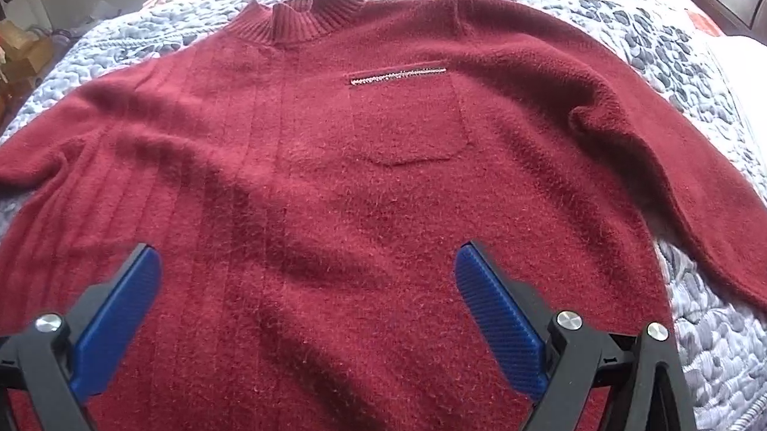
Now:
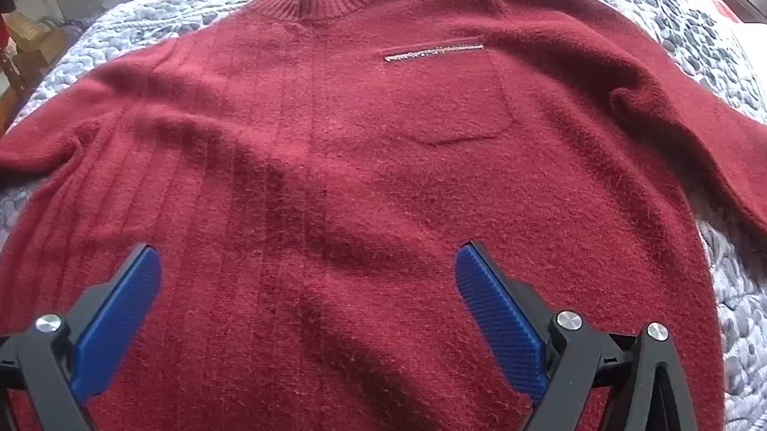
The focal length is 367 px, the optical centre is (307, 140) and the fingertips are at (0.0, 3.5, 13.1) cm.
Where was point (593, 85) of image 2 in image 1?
[553, 106]
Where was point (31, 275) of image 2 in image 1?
[21, 281]
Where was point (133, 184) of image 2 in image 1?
[114, 199]
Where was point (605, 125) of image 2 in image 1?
[562, 146]
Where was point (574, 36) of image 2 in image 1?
[535, 59]
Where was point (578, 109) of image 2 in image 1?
[535, 130]
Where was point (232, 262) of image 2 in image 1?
[201, 272]
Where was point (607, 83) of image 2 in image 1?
[567, 103]
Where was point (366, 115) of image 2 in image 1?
[328, 138]
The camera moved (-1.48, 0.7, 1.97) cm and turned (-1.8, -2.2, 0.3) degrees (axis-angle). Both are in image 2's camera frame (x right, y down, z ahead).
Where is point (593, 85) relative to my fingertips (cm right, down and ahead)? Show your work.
In image 1: (553, 106)
Lens distortion: too large to triangulate
Estimated depth: about 21.1 cm
Right of the camera: about 21.5 cm
Down from the camera: about -4.1 cm
From the fingertips = (right, down, depth) - fingertips = (21.5, -4.1, 21.1) - (0.0, 3.5, 13.1) = (21.5, -7.6, 8.0) cm
Is that point where the fingertips would close? no
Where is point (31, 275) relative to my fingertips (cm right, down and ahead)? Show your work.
In image 1: (21, 281)
Lens distortion: too large to triangulate
Estimated depth: about 18.0 cm
Right of the camera: about -18.2 cm
Down from the camera: about 8.9 cm
From the fingertips = (right, down, depth) - fingertips = (-18.2, 8.9, 18.0) - (0.0, 3.5, 13.1) = (-18.2, 5.4, 4.9) cm
Is that point where the fingertips would close? no
